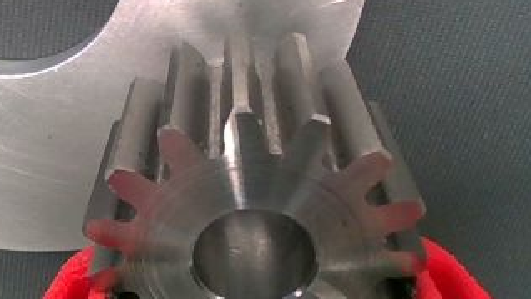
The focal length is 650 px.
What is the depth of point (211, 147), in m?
0.078
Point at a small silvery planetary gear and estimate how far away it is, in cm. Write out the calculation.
Position in the image: (257, 206)
Edges: (86, 223), (416, 193)
Span in pixels = sqrt((416 - 86)^2 + (223 - 193)^2) = 331 px
Real span: about 4.0 cm
Depth = focal length * real span / span in pixels = 650 * 4.0 / 331 = 7.9 cm
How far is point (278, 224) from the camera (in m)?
0.083
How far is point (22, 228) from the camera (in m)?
0.142
